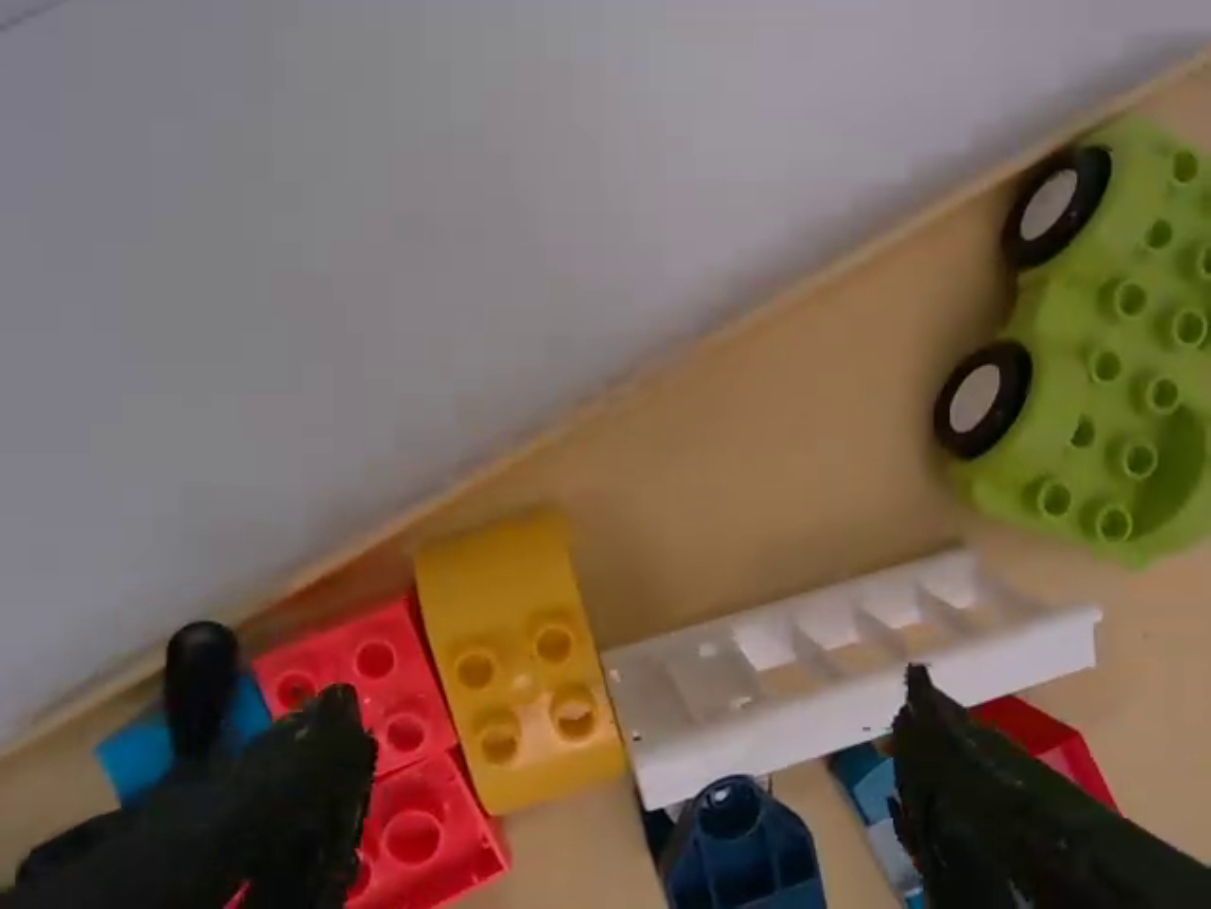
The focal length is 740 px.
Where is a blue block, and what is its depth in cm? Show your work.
Position in the image: (738, 851)
Edge pixels: (668, 842), (812, 842)
Size in pixels = 812 - 668 = 144 px
Actual size ≈ 2.9 cm
Depth = focal length × actual size / size in pixels = 740 × 2.9 / 144 = 14.9 cm
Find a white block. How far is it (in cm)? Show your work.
Position in the image: (701, 705)
Edge pixels: (624, 732), (1044, 606)
Size in pixels = √((1044 - 624)² + (732 - 606)²) = 438 px
Actual size ≈ 9.4 cm
Depth = focal length × actual size / size in pixels = 740 × 9.4 / 438 = 15.9 cm
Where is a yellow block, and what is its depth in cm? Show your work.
Position in the image: (506, 625)
Edge pixels: (483, 529), (552, 798)
Size in pixels = √((552 - 483)² + (798 - 529)²) = 278 px
Actual size ≈ 5.9 cm
Depth = focal length × actual size / size in pixels = 740 × 5.9 / 278 = 15.7 cm
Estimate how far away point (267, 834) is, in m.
0.063
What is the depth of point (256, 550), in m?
0.164
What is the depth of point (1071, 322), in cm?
16.8
